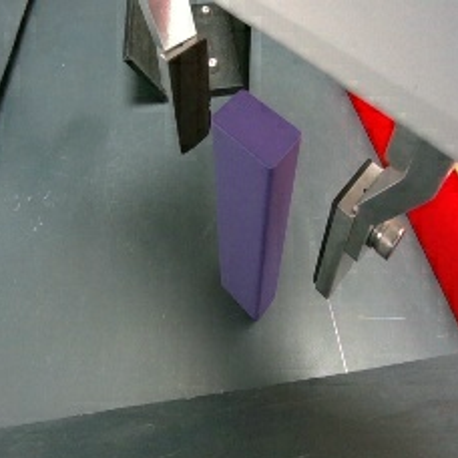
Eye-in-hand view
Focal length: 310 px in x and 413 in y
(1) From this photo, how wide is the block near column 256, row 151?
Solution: 1.4 inches
